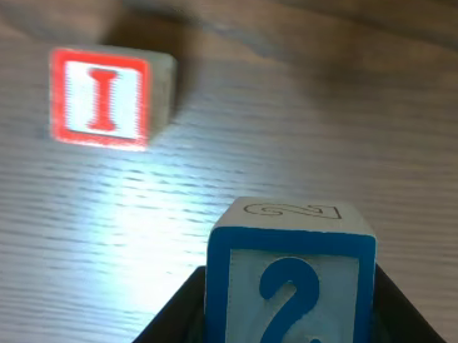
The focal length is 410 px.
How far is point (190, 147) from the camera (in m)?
0.161
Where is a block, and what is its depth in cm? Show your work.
Location: (292, 248)
Edge pixels: (207, 285), (372, 289)
Apparent span = √((372 − 207)² + (289 − 285)²) = 165 px
Real span ≈ 3.0 cm
Distance = focal length × real span ÷ apparent span = 410 × 3.0 ÷ 165 = 7.5 cm
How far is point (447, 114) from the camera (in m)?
0.157
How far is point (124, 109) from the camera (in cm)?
12.6
